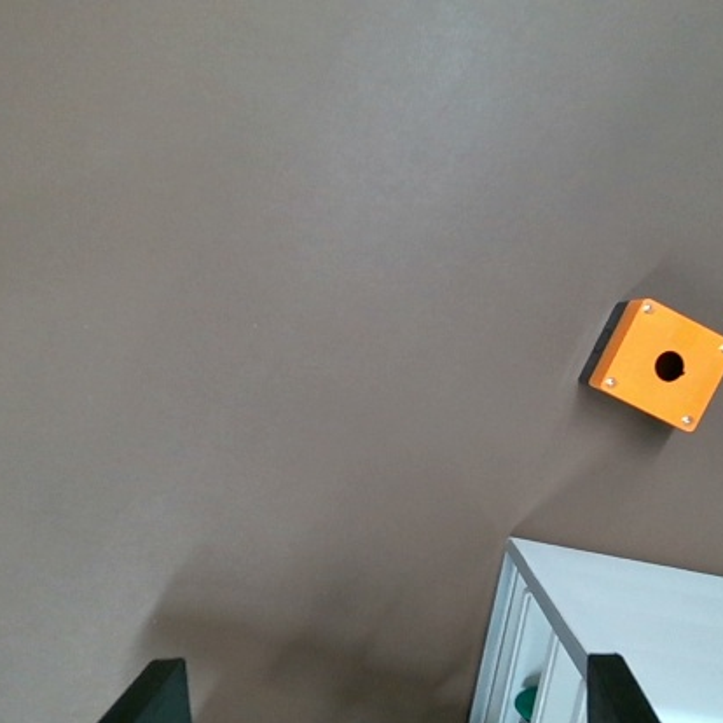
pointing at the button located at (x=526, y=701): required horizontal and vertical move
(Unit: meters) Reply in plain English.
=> Getting the TCP in line with the button located at (x=526, y=701) takes 0.075 m right and 0.153 m down.
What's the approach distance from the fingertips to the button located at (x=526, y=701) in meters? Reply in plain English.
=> For the fingertips to be even with the button located at (x=526, y=701), the arm must advance 0.259 m.
